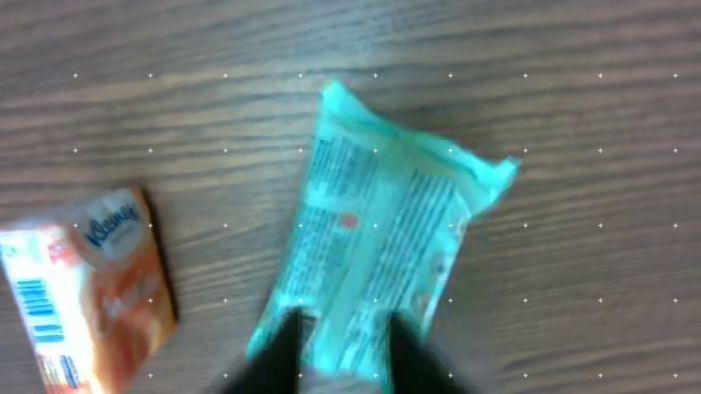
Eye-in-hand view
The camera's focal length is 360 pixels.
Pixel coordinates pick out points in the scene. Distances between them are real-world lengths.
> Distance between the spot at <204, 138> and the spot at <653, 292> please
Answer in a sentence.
The spot at <204, 138> and the spot at <653, 292> sit about 9 inches from each other.
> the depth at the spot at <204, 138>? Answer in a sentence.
The range from the camera to the spot at <204, 138> is 6 inches.
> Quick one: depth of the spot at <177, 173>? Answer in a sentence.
The spot at <177, 173> appears at a camera distance of 6 inches.
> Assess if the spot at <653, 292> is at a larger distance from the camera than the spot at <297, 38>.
Yes
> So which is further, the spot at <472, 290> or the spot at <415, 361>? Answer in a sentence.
Between the spot at <415, 361> and the spot at <472, 290>, the one that lies farther from the camera is the spot at <472, 290>.
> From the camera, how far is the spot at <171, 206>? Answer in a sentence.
As far as I can tell, the spot at <171, 206> is 7 inches from the camera.
